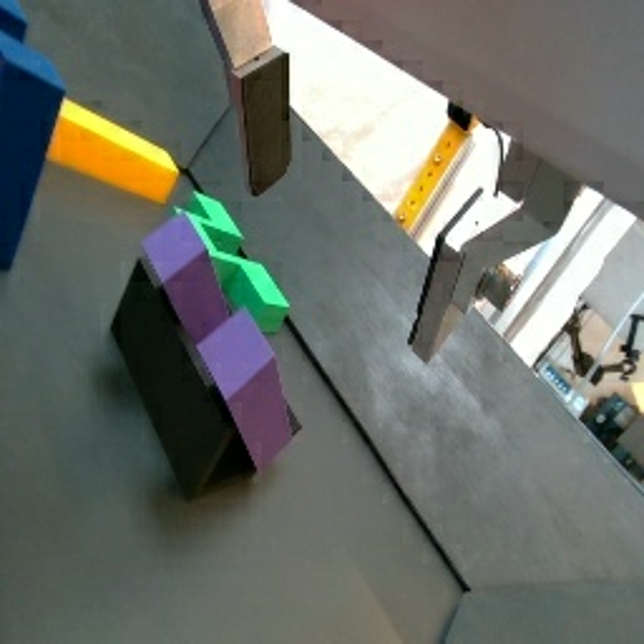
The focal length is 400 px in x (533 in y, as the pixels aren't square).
Of the spot at pixel (x=293, y=446) and the spot at pixel (x=217, y=310), the shallower in depth is the spot at pixel (x=217, y=310).
The z-distance from the camera to the spot at pixel (x=59, y=564) is 17.1 cm.
When the spot at pixel (x=215, y=338) and the spot at pixel (x=532, y=418) are compared by camera distance, the farther is the spot at pixel (x=532, y=418).
The camera is separated from the spot at pixel (x=572, y=602) by 33.5 cm.
The depth at the spot at pixel (x=79, y=481) is 19.9 cm.
Measured point to point, the spot at pixel (x=293, y=446) and the spot at pixel (x=59, y=564) are 19.1 cm apart.
